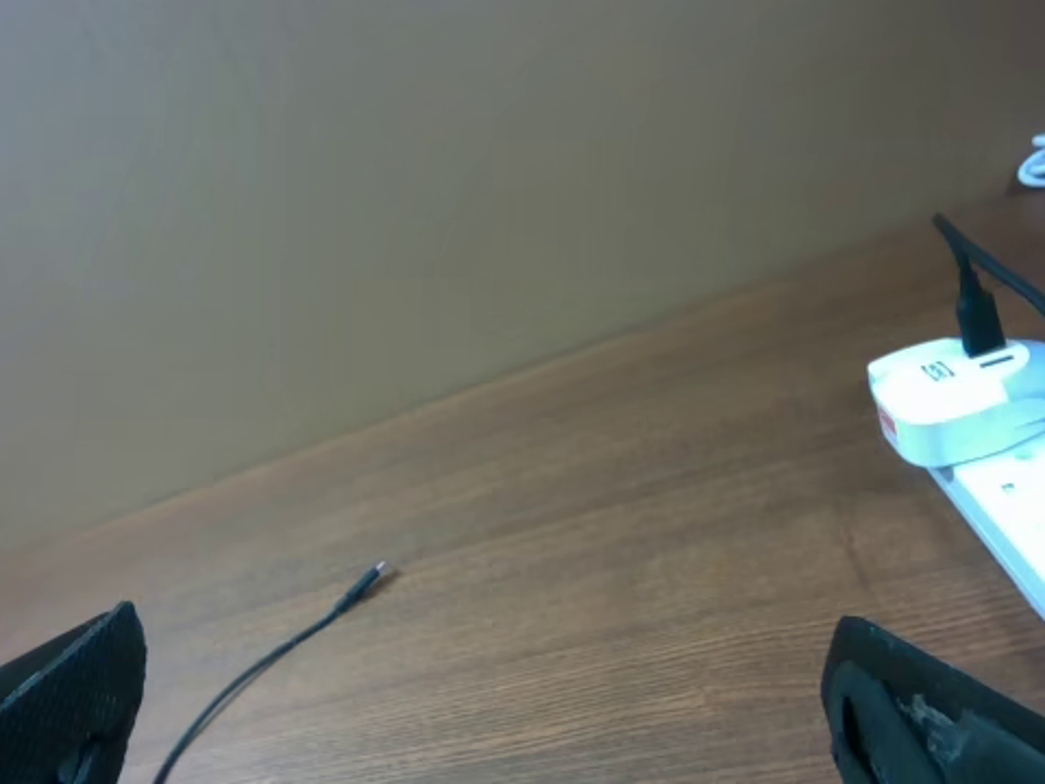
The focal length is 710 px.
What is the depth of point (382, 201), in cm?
58.0
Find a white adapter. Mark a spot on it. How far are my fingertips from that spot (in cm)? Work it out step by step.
Where the fingertips would meet: at (483, 649), depth ≈ 9.5 cm
White adapter: at (963, 403), depth ≈ 28.6 cm
Forward = object depth - fingertip depth = 28.6 - 9.5 = 19.1 cm
Right of the fingertips ≈ 19.6 cm
Down from the fingertips ≈ -2.9 cm
Total distance = √(forward² + right² + down²) = √(19.1² + 19.6² + (-2.9)²) = 27.5 cm
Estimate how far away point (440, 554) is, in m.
0.446
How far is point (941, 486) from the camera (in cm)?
31.8
